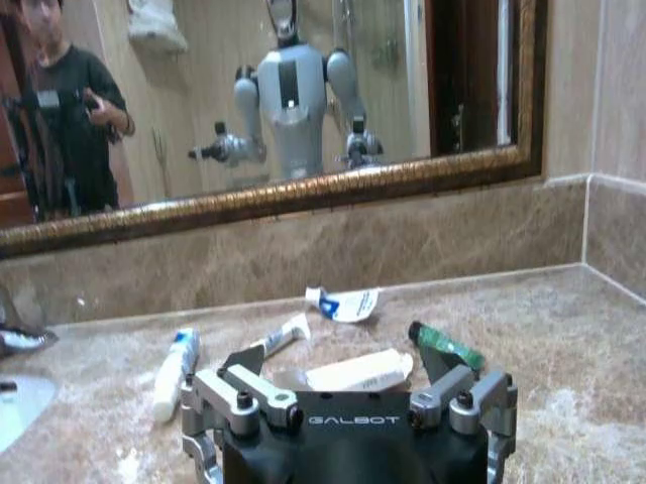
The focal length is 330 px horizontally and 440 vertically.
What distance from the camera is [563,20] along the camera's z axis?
543 millimetres

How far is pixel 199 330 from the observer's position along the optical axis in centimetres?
62.0

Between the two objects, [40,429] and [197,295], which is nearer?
[40,429]

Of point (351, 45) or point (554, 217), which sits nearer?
point (351, 45)

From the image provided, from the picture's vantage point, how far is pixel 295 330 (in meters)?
0.54

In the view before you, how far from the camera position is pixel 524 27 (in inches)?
20.89

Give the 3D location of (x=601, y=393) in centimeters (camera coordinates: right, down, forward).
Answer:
(30.0, 11.8, 35.5)

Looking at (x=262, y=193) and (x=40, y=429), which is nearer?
(x=40, y=429)

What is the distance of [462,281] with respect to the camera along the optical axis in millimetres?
615

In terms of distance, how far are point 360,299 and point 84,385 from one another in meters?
0.46

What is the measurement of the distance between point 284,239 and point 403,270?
0.773ft

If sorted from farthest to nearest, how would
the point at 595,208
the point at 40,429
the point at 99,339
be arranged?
the point at 99,339 → the point at 595,208 → the point at 40,429

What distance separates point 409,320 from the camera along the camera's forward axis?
0.54 m

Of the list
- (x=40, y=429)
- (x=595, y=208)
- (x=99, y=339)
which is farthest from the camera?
(x=99, y=339)

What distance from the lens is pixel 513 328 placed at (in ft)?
1.56

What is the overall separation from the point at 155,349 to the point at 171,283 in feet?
0.43

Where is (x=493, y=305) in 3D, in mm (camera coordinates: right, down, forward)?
(273, 69, 534)

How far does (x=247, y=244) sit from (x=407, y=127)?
34.2 centimetres

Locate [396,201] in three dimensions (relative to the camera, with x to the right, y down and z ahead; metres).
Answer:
(0.131, -0.067, 0.613)

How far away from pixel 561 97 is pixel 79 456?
2.686ft

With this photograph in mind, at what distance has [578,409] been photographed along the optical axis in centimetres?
34.3

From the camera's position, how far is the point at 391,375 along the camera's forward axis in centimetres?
40.2

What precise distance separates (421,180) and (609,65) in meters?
0.32
